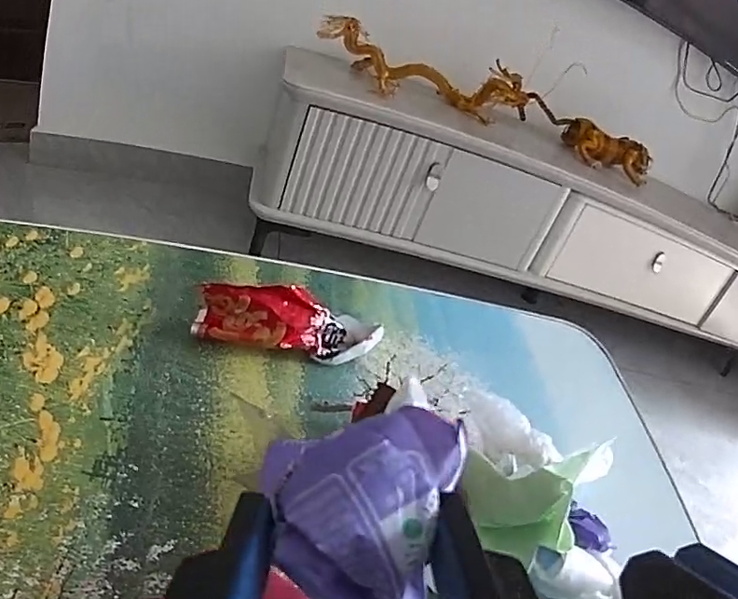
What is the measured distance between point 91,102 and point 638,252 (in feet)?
4.548

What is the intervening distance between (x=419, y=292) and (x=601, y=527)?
219 mm

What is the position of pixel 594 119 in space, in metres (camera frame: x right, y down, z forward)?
(0.583, -0.477, 1.361)

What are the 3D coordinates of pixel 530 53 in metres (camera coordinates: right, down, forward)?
(0.384, -0.592, 1.240)

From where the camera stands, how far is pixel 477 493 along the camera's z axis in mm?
238

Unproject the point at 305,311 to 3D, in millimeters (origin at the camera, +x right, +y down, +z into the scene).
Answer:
(-35, 6, 310)

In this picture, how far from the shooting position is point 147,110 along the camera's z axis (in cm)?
126.8

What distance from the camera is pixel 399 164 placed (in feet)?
3.618

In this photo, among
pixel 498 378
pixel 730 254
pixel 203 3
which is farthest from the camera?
pixel 730 254

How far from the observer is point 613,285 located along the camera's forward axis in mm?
1352

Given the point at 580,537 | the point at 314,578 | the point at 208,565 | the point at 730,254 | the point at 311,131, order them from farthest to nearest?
1. the point at 730,254
2. the point at 311,131
3. the point at 580,537
4. the point at 314,578
5. the point at 208,565

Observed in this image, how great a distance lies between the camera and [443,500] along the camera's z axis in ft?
0.367

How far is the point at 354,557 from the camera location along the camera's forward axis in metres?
0.102

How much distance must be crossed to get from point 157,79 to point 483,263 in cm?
87.1

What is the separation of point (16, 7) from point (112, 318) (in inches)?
75.16

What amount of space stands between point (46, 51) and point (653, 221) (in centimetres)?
151.3

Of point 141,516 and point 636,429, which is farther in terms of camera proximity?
point 636,429

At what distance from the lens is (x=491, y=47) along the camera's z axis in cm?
122.9

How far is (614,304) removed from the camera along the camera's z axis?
1387 mm

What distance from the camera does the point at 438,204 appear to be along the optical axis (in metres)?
1.166

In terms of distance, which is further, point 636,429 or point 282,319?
point 636,429

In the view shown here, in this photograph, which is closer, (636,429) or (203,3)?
(636,429)

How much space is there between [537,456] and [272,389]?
0.144 metres
